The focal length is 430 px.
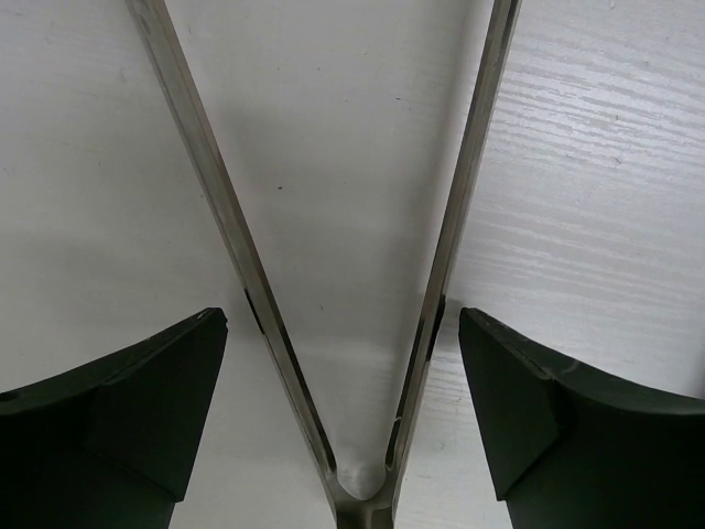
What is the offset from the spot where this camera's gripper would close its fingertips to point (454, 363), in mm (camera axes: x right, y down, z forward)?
(42, 18, 9)

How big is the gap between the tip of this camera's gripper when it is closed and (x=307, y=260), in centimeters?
2.3

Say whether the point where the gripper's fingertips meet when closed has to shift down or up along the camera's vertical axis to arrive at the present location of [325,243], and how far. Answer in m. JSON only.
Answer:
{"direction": "up", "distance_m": 0.026}

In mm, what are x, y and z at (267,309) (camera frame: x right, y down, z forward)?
(-32, 14, 156)

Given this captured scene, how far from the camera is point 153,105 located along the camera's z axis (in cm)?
13.9

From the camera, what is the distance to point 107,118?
141mm

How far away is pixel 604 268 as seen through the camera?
0.477ft

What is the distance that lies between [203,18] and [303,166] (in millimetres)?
54

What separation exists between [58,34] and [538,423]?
0.17 metres

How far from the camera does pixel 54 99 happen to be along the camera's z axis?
141 millimetres

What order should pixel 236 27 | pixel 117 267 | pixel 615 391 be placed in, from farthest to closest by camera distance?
pixel 117 267, pixel 236 27, pixel 615 391

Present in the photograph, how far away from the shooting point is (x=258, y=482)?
0.18m

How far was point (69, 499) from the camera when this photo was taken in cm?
7.3

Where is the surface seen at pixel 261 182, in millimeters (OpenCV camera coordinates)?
(-31, -30, 144)

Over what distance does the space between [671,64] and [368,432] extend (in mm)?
159

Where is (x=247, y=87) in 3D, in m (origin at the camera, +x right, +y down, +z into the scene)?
(-0.034, -0.058, 0.136)

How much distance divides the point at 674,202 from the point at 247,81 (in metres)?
0.14

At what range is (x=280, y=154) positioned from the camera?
0.14 meters

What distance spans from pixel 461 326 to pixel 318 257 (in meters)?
0.05

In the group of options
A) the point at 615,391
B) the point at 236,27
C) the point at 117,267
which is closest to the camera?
the point at 615,391

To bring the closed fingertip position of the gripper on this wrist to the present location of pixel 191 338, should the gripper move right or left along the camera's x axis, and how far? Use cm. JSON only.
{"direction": "left", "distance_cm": 4.1}

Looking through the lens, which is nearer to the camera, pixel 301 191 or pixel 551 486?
pixel 551 486

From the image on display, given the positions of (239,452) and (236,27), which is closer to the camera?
(236,27)

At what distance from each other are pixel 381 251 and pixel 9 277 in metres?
0.14

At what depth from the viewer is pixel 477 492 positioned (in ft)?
0.57

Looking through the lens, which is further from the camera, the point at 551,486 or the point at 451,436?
the point at 451,436

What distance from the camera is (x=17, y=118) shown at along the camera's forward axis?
5.63 inches
